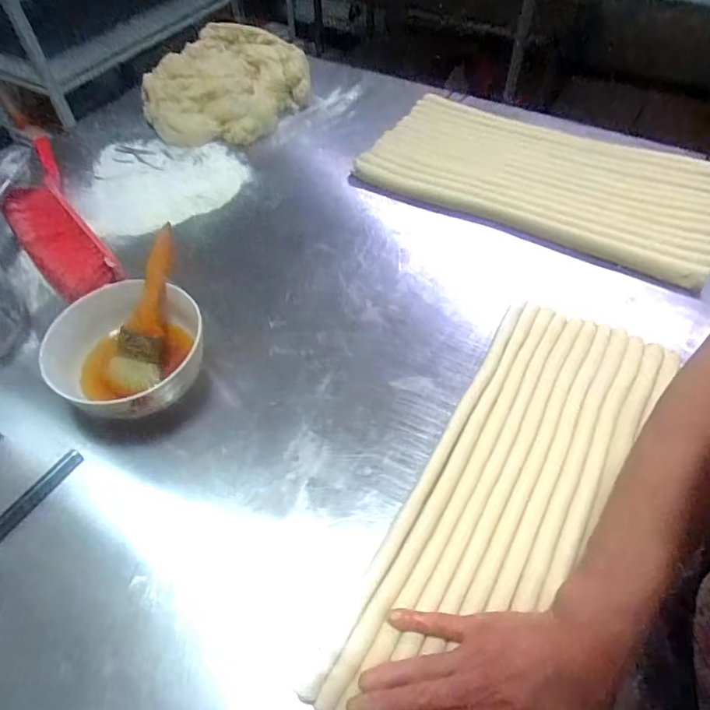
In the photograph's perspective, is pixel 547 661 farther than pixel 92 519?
No

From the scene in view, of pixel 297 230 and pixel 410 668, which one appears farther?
pixel 297 230

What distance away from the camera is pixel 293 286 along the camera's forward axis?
0.630 meters

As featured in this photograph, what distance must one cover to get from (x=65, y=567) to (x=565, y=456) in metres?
0.472

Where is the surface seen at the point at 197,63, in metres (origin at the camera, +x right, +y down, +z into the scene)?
(-0.262, -0.485, 0.845)

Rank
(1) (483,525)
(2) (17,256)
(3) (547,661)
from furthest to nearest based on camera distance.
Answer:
(2) (17,256) → (1) (483,525) → (3) (547,661)

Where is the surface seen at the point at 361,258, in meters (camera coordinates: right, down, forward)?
(0.009, -0.126, 0.666)

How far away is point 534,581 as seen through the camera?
0.426 m

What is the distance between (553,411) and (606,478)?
0.079 metres

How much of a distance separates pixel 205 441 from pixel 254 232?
0.986 feet

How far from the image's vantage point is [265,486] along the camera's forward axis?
0.485 meters

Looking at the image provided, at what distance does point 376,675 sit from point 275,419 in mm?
252

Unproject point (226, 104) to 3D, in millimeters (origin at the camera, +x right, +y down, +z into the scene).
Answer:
(-205, -399, 810)

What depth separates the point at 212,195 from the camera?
747 millimetres

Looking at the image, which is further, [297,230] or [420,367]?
[297,230]

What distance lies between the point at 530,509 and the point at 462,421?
0.343 feet

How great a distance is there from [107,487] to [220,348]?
0.595 feet

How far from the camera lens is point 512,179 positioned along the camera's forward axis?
2.316 feet

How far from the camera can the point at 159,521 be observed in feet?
1.527

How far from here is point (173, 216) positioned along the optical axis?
745 mm

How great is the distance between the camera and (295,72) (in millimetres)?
862

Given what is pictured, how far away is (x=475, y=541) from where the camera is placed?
1.488ft

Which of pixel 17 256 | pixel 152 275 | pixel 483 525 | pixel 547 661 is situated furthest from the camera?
pixel 17 256
